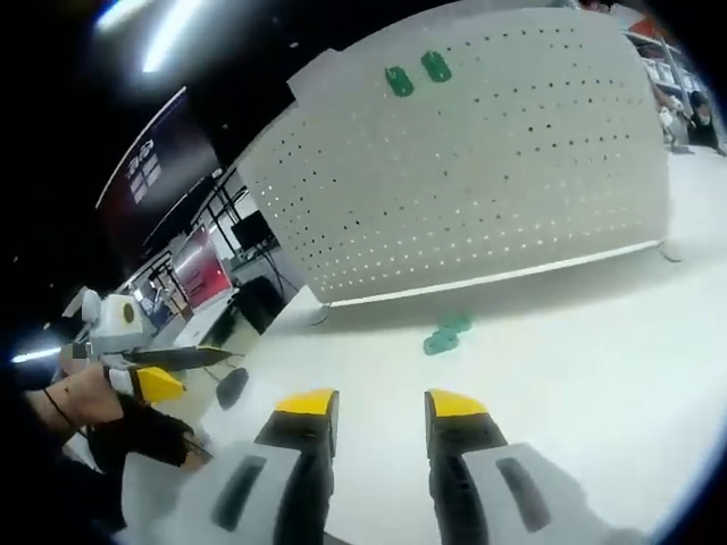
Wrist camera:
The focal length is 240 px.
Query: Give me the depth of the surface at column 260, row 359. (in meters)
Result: Depth: 0.471m.
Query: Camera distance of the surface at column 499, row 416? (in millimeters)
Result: That's 178mm.
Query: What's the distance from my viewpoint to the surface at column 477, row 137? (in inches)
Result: It's roughly 9.3in from the lens.
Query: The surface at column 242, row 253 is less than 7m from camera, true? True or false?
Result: true
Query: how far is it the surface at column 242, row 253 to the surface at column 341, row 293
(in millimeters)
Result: Straight line: 2939mm.
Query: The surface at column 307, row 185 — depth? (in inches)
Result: Estimated at 14.2in.
